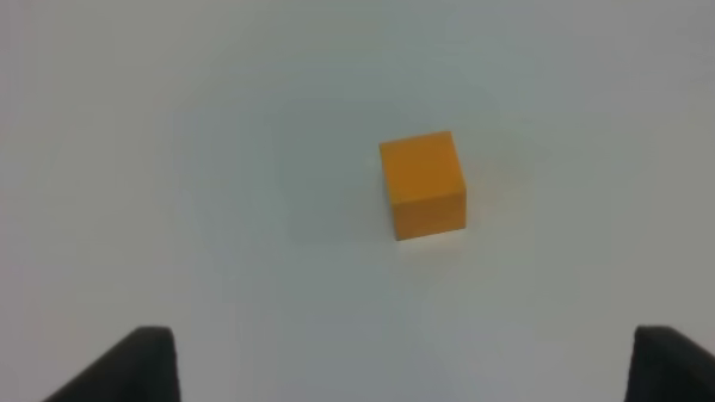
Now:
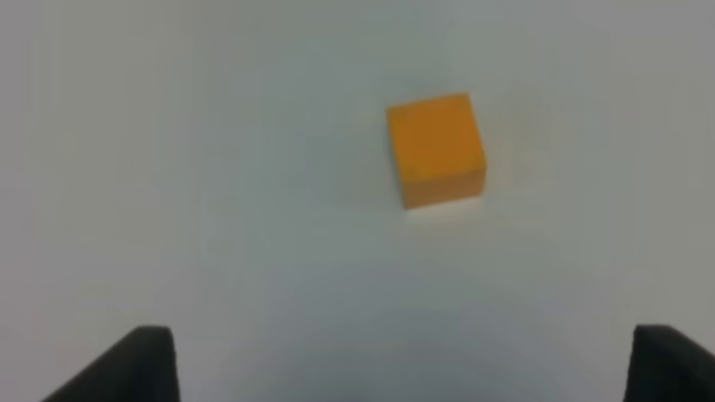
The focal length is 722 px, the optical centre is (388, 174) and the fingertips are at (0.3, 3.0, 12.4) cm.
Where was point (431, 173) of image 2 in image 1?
[415, 195]
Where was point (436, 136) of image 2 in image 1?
[419, 164]
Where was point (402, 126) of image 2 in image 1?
[393, 158]
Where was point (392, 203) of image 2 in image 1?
[383, 236]
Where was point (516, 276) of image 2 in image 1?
[499, 295]
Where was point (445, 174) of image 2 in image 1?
[428, 196]
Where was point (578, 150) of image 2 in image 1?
[551, 187]
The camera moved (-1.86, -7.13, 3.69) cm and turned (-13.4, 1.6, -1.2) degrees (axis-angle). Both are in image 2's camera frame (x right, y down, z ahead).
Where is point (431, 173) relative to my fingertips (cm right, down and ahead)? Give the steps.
Match in image 1: (415, 195)
Lens distortion: small
Without the rotation = (415, 195) rotated by (13.4, -1.6, 1.2) degrees = (396, 24)
Shift in y = 24 − 173 = -149 px
Pixels from centre = 24 − 174 = -150 px
Depth = (focal length × move down − pixels from centre × move ahead) / shift = (722 × (-7.13) − (-150) × 3.69) / (-149) = (-5147.86 − (-553.5)) / (-149) = -4594.36 / (-149) = 30.8 cm
Right of the camera = (x − centre x) × depth / focal length = (431 − 388) × 30.8 / 722 = 1.8 cm
Down from the camera = (y − centre y) × depth / focal length = (173 − 174) × 30.8 / 722 = 0.0 cm
Offset = (right, down, depth) − fingertips = (1.8, 0.0, 30.8) − (0.3, 3.0, 12.4) = (1.5, -3.0, 18.4) cm
Between the fingers? no
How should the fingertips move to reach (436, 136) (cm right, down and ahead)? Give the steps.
Match in image 1: (419, 164)
Lens distortion: small
Without the rotation = (419, 164) rotated by (13.4, -1.6, 1.2) degrees = (401, -8)
Shift in y = -8 − 136 = -144 px
Pixels from centre = -8 − 174 = -182 px
Depth = (focal length × move down − pixels from centre × move ahead) / shift = (722 × (-7.13) − (-182) × 3.69) / (-144) = (-5147.86 − (-671.58)) / (-144) = -4476.28 / (-144) = 31.1 cm
Right of the camera = (x − centre x) × depth / focal length = (436 − 388) × 31.1 / 722 = 2.1 cm
Down from the camera = (y − centre y) × depth / focal length = (136 − 174) × 31.1 / 722 = -1.6 cm
Offset = (right, down, depth) − fingertips = (2.1, -1.6, 31.1) − (0.3, 3.0, 12.4) = (1.8, -4.6, 18.7) cm
Between the fingers? no
